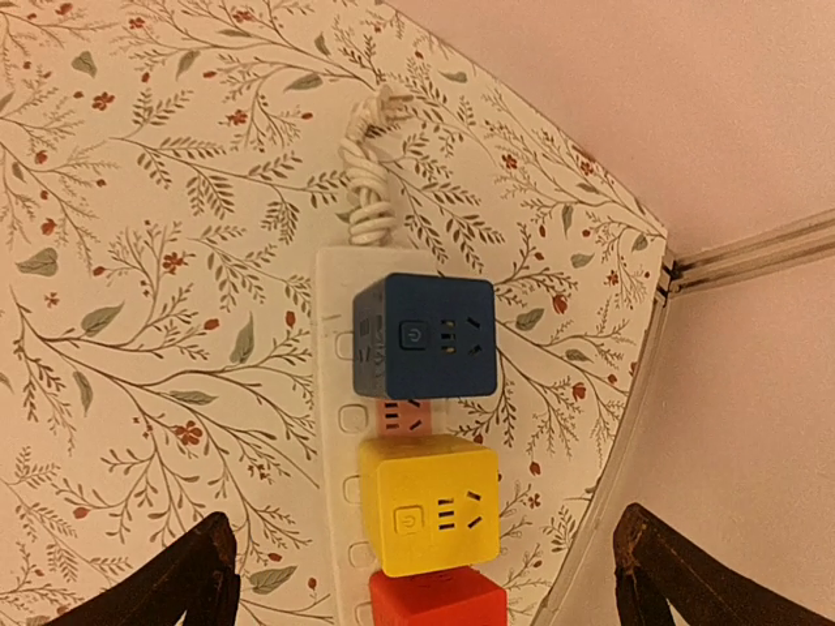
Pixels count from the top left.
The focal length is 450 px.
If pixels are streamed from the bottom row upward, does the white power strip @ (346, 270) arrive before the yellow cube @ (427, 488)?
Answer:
No
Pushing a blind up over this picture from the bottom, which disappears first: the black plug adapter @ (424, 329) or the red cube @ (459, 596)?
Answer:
The red cube
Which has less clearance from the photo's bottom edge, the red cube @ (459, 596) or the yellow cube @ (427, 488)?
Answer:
The red cube
